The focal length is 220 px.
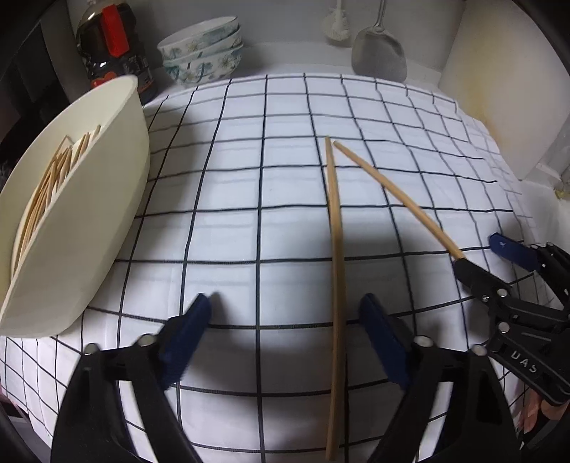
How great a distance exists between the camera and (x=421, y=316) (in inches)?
4.41

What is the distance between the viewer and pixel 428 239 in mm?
137

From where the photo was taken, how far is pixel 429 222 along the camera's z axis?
0.14 meters

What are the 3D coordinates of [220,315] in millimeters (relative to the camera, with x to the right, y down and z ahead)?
(-37, 44, 115)

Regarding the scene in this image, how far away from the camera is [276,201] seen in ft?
0.49

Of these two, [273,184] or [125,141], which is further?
[273,184]

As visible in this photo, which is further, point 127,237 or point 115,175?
point 127,237

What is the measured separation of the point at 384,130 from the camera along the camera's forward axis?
0.631 ft

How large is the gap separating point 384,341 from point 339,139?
0.17m

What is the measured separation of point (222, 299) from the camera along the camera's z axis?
0.392ft

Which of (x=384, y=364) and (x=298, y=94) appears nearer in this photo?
(x=384, y=364)

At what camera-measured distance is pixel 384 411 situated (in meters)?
0.09

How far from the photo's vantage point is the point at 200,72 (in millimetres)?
204

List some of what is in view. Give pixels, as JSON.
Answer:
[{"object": "tray", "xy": [93, 221]}]

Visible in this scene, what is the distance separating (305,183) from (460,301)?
14.6 cm

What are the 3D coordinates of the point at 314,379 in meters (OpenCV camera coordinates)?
(0.015, 0.076, 0.099)

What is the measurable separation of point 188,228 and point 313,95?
198 millimetres

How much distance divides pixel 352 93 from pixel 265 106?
0.352 feet
